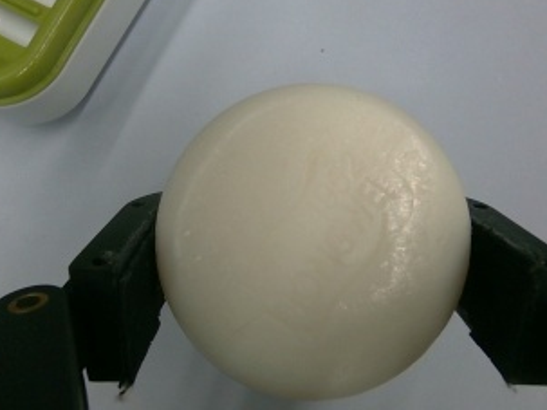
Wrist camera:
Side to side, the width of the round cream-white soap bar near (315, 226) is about 6 cm.
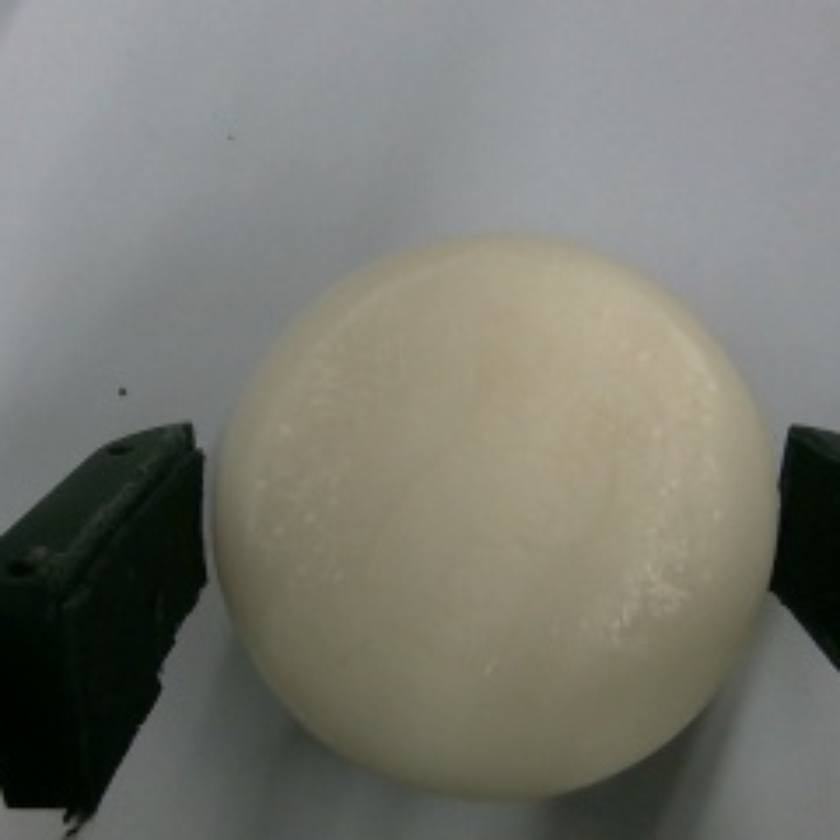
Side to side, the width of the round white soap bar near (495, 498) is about 6 cm.
